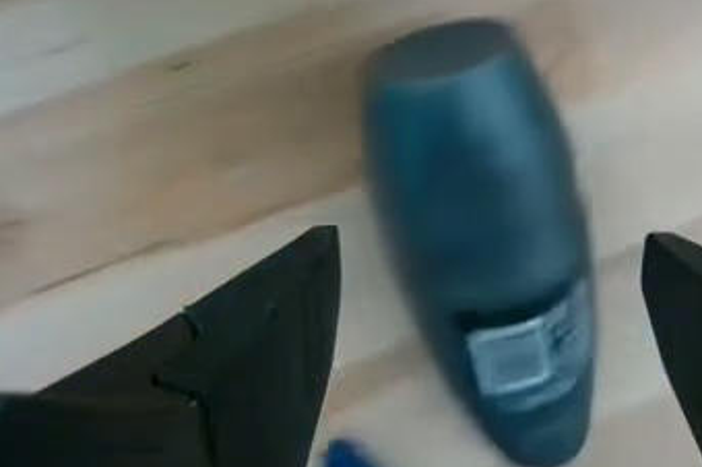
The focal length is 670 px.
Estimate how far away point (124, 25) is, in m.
0.147
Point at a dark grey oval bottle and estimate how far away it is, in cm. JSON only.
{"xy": [465, 143], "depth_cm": 12.7}
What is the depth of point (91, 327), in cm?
15.9
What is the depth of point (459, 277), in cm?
13.4
